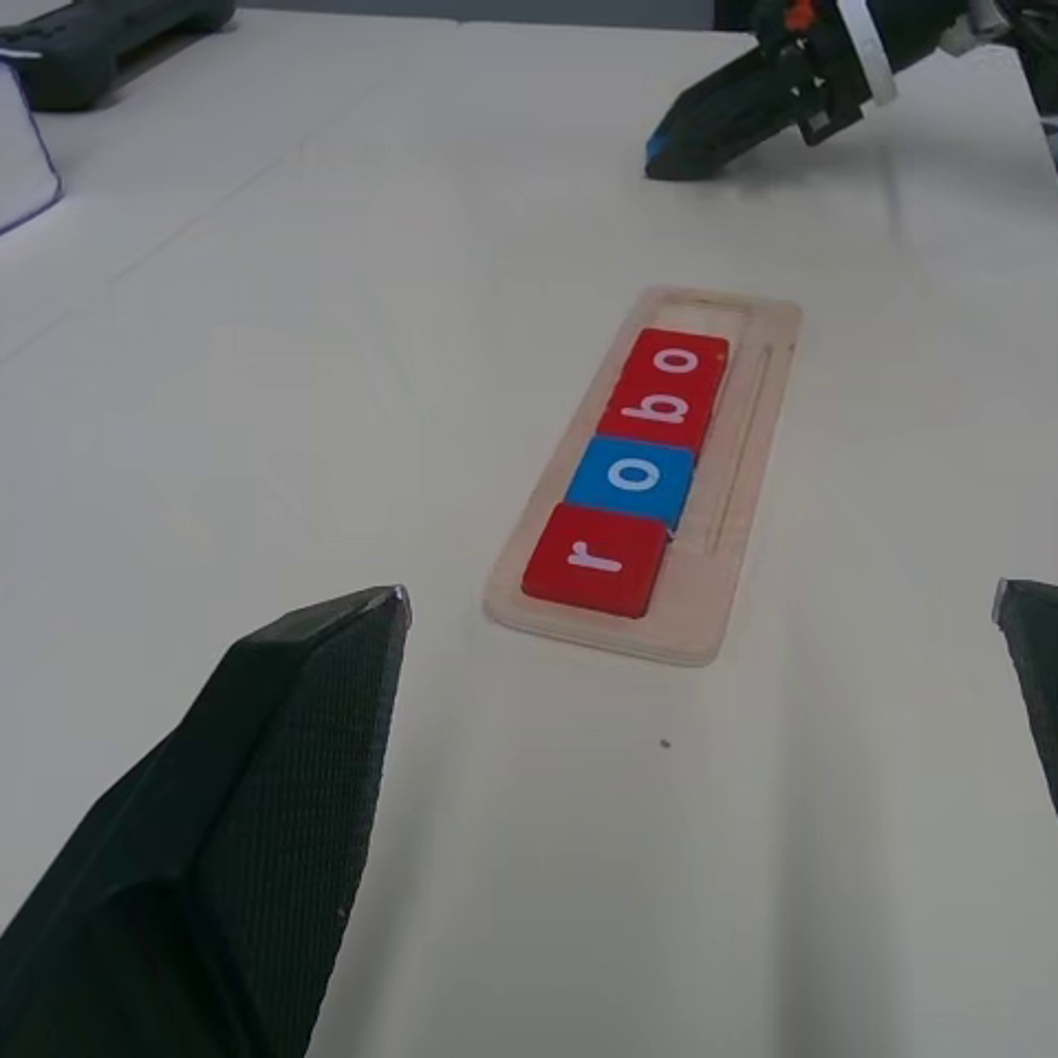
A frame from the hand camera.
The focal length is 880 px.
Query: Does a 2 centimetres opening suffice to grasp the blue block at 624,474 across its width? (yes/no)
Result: no
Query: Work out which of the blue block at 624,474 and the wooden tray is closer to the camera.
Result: the wooden tray
